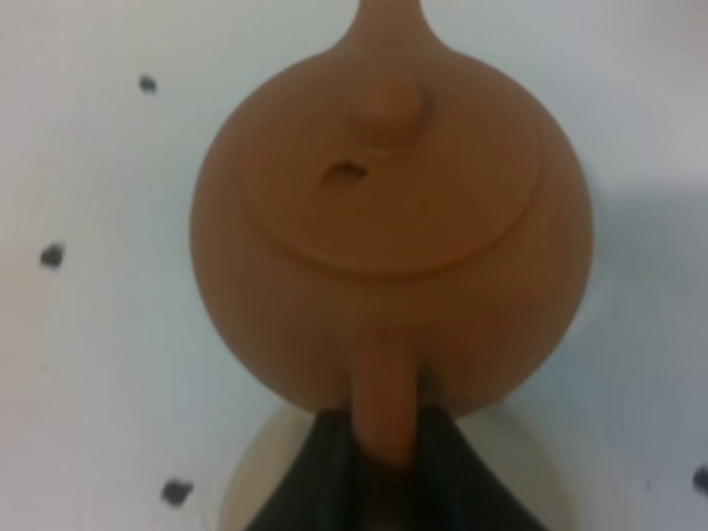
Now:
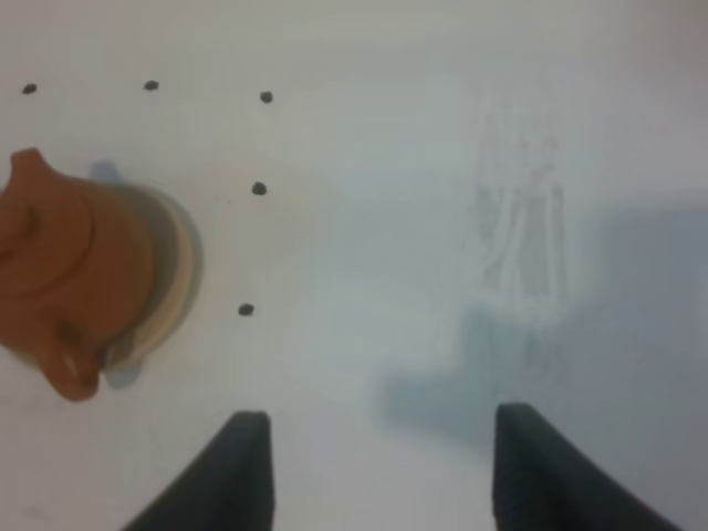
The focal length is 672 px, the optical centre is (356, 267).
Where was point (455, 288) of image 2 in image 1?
out of view
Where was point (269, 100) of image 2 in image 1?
out of view
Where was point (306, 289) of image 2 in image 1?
out of view
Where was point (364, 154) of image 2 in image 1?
out of view
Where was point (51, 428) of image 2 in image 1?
out of view
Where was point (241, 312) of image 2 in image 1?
out of view
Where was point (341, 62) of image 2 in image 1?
out of view
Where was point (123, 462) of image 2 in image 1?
on the gripper
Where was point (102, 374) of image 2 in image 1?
out of view
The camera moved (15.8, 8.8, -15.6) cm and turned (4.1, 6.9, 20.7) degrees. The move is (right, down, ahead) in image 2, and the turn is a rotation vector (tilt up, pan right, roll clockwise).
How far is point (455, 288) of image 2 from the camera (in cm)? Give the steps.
In image 1: out of view, so can't triangulate
Depth by eye ≈ 34.6 cm
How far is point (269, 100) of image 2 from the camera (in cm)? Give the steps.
In image 1: out of view, so can't triangulate
Depth by eye ≈ 40.0 cm
